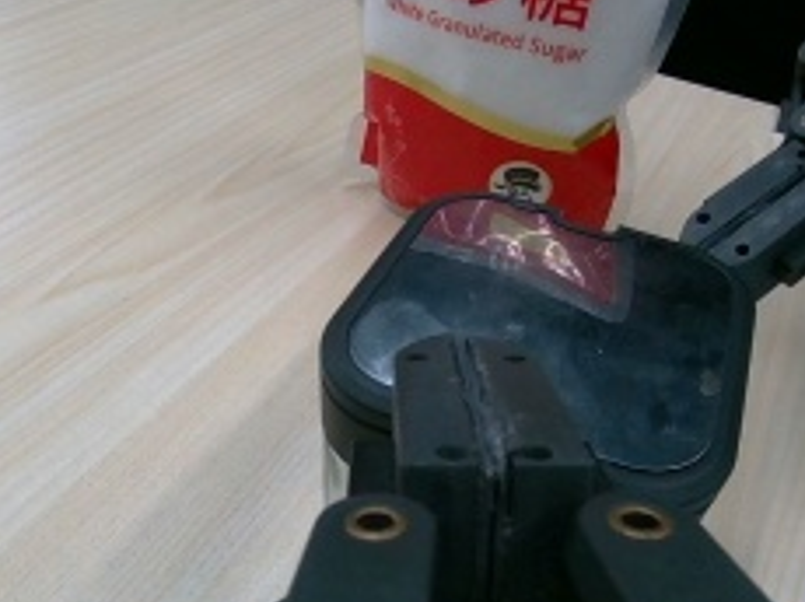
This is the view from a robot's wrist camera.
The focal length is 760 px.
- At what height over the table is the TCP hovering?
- 9.7 centimetres
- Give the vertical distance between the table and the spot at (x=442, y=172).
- 3.6 centimetres
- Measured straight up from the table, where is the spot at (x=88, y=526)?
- 0.0 centimetres
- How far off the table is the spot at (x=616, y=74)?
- 8.4 centimetres
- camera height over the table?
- 17.8 centimetres
